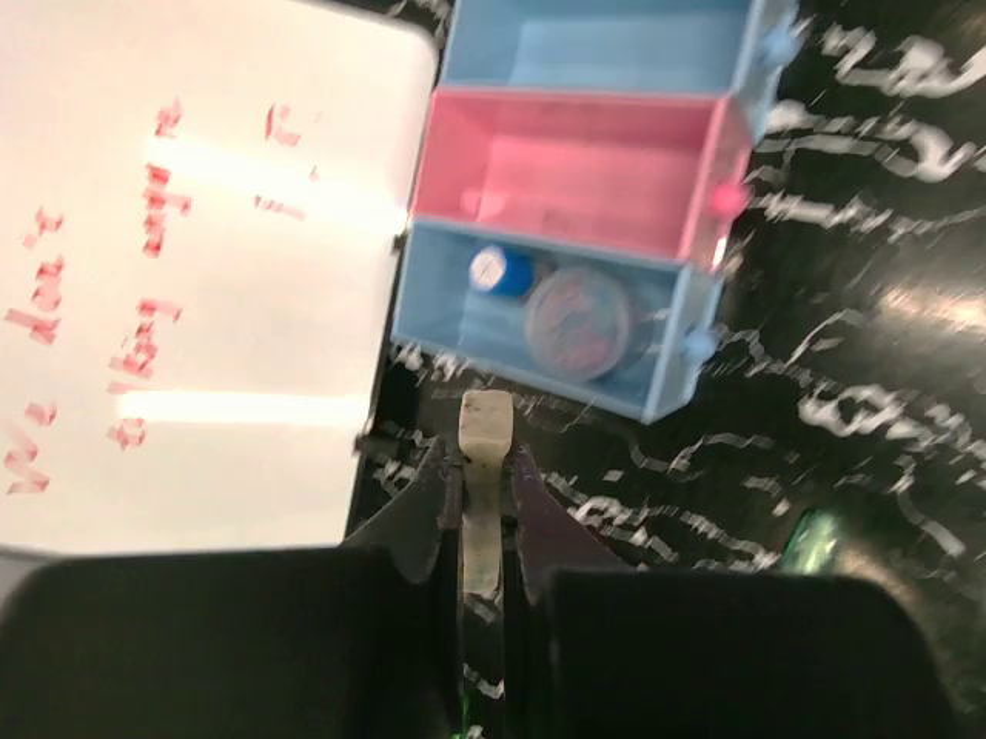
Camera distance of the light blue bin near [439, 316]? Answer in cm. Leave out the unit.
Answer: 39.8
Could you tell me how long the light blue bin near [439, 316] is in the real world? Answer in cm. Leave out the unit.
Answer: 18.3
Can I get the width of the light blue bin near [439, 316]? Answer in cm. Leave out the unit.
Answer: 8.2
